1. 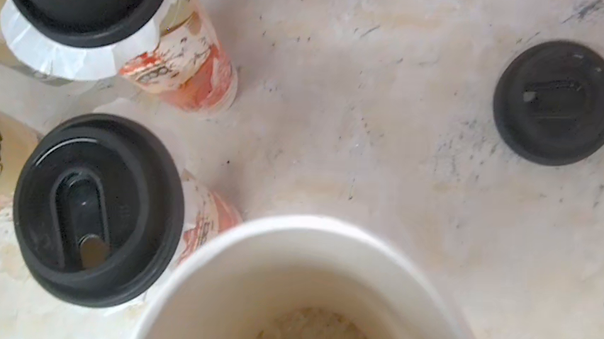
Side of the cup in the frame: left.
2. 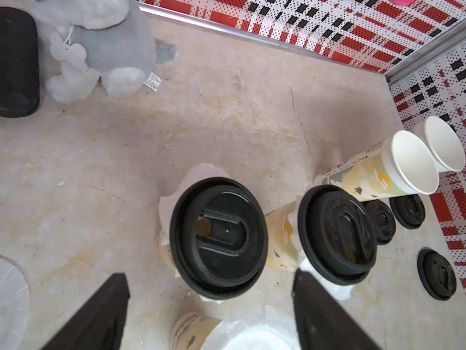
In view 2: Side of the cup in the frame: right.
